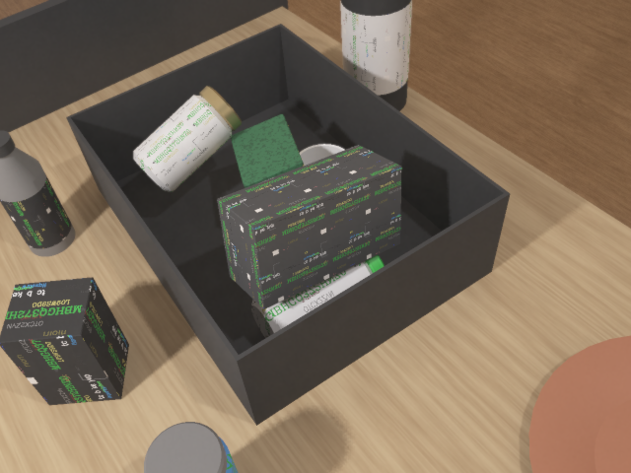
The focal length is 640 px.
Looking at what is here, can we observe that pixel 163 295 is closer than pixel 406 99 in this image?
Yes

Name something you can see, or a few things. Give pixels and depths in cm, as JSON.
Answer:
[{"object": "bottle", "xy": [28, 196], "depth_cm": 68.1}, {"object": "box", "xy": [311, 223], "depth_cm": 56.0}, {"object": "sponge", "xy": [265, 151], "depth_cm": 69.2}]

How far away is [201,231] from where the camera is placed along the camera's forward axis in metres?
0.76

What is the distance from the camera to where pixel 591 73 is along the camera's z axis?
214.4 cm

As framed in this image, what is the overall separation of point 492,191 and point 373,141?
19.3 centimetres

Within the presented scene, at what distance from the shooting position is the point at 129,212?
0.64 meters

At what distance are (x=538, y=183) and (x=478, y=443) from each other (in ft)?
1.13

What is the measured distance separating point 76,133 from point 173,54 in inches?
13.54

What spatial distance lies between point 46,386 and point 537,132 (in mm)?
1725

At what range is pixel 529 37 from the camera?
2.30 m

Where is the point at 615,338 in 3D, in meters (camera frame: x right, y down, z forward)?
(0.285, 0.097, 0.618)

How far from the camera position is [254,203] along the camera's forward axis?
557 millimetres

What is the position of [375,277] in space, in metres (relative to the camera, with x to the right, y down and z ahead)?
(0.051, 0.035, 0.554)

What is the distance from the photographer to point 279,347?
532mm

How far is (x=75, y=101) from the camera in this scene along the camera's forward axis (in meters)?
0.95

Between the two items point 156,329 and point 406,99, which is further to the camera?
point 406,99

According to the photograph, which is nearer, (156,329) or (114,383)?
(114,383)

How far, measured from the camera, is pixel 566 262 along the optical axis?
699 millimetres
